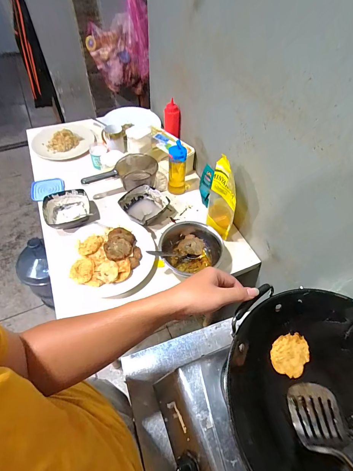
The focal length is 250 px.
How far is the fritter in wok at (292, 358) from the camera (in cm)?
44.2
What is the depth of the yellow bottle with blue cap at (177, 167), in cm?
88.7
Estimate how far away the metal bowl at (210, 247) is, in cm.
74.4
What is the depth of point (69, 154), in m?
1.040
